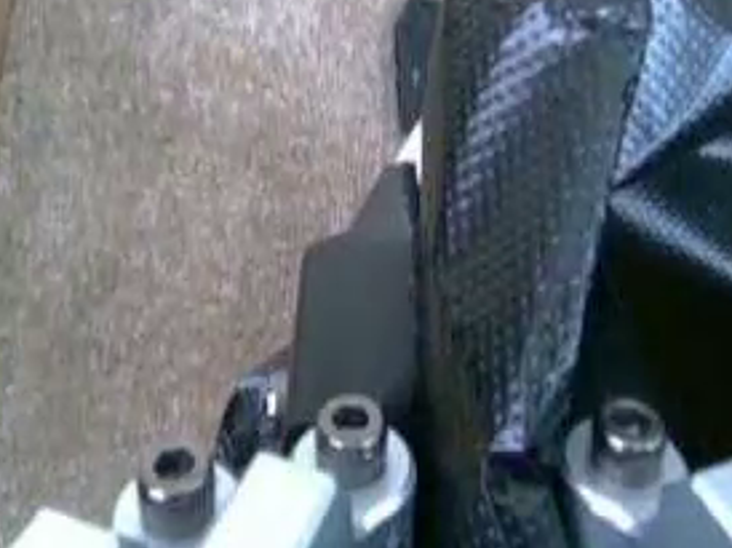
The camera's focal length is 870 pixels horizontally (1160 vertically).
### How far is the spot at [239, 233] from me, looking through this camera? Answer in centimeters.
About 38.7 centimeters.

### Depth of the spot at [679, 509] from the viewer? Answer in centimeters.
About 8.2 centimeters.

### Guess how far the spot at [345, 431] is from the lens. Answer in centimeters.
About 9.2 centimeters.

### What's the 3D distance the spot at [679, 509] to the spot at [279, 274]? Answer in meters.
About 0.316 meters.

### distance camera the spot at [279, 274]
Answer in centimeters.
About 39.0 centimeters.

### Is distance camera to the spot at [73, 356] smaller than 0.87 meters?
Yes.

